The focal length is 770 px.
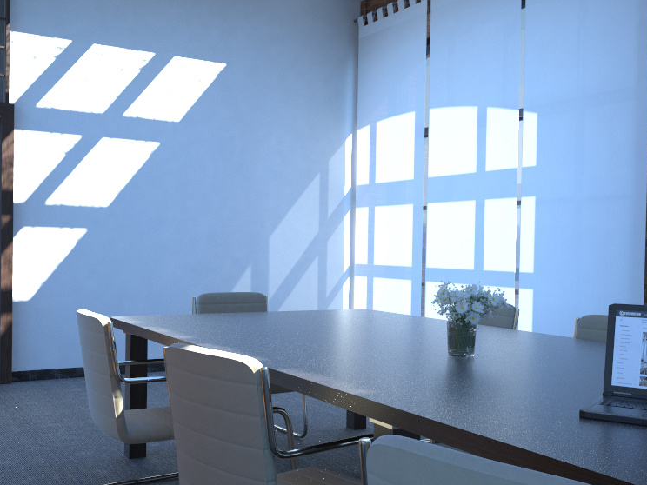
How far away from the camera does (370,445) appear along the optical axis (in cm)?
136

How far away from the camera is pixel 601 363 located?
294 centimetres

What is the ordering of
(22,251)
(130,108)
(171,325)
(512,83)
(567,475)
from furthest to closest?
(130,108)
(22,251)
(512,83)
(171,325)
(567,475)

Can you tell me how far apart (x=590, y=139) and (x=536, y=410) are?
4161 millimetres

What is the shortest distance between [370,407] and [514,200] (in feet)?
15.1

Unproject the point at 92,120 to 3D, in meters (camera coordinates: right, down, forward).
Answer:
(-2.13, -1.13, 7.22)

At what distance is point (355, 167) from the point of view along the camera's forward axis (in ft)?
28.4

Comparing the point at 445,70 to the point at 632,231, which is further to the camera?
the point at 445,70

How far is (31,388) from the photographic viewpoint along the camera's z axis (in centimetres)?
659

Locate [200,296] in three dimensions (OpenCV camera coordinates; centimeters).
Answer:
(-82, 36, 513)

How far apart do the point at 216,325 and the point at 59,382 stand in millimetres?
3325

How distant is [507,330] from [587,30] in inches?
113

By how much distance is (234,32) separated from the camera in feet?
26.0

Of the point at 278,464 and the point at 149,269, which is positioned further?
the point at 149,269

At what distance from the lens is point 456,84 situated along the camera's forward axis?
712 cm

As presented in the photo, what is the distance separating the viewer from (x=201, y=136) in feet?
25.4

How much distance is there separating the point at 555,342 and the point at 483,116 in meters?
3.57

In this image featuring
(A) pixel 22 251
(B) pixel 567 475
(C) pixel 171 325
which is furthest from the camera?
(A) pixel 22 251

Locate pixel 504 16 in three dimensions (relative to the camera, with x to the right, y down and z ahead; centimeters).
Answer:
(155, -192, 658)

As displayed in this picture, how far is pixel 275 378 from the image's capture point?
2.67 metres

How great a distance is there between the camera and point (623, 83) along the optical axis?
5.51 metres

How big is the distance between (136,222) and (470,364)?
5163 millimetres

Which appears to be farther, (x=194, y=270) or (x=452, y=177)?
(x=194, y=270)
